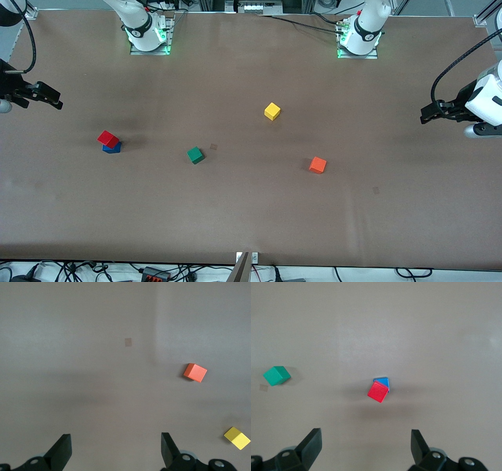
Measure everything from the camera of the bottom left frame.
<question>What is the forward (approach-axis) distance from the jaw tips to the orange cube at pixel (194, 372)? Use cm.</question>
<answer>35.5 centimetres</answer>
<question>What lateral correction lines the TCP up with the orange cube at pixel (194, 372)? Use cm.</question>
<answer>24.0 centimetres to the right</answer>
